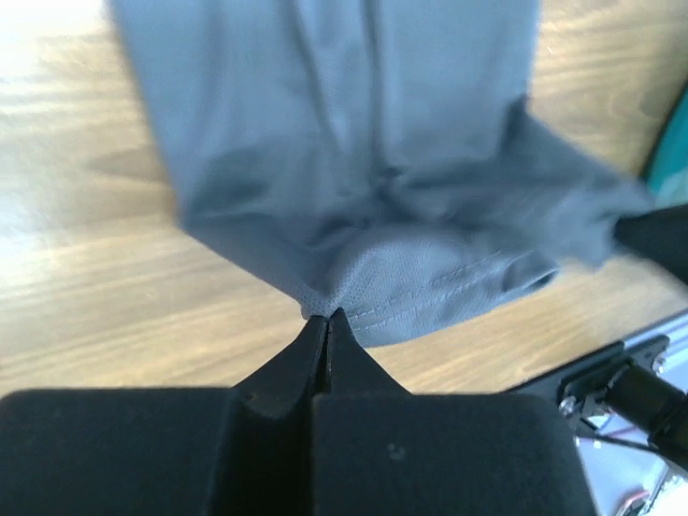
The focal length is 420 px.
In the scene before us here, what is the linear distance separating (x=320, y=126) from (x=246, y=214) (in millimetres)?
58

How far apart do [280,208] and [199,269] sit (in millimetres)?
52

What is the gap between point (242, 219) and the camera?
204 mm

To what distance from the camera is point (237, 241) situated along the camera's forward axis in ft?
0.63

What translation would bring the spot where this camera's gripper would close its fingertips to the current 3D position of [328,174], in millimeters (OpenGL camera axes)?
(-3, 65, -74)

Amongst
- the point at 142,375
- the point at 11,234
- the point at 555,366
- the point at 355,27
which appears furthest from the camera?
the point at 555,366

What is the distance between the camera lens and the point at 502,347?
373 mm

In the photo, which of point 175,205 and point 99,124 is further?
point 175,205

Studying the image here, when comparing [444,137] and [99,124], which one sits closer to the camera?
[99,124]

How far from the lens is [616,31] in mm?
282

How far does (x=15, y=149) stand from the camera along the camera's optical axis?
0.16m

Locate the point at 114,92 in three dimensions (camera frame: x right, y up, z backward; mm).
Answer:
(-93, 68, -167)

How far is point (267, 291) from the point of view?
23.8cm

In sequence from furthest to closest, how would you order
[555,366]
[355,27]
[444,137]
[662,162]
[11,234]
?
[555,366], [662,162], [444,137], [355,27], [11,234]

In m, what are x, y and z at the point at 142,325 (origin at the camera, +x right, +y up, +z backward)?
(-0.103, -0.031, -0.212)

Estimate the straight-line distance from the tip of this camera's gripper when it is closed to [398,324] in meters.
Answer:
0.03

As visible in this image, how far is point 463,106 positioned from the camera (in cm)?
24.7

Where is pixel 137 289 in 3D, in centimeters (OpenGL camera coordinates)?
(-10.2, -1.3, -20.4)

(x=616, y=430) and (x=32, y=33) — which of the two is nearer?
(x=32, y=33)

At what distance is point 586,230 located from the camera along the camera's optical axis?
0.21m

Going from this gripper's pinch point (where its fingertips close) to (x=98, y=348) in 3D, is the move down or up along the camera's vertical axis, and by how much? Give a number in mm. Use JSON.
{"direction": "down", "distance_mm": 24}

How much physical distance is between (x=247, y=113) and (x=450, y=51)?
11.8 cm

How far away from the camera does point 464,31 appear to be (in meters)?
0.23

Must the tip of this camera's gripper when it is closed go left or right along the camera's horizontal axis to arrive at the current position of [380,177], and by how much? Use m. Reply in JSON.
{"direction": "right", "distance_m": 0.025}

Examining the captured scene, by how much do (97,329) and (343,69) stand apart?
0.571ft

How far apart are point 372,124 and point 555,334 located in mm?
300

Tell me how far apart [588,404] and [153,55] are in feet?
1.79
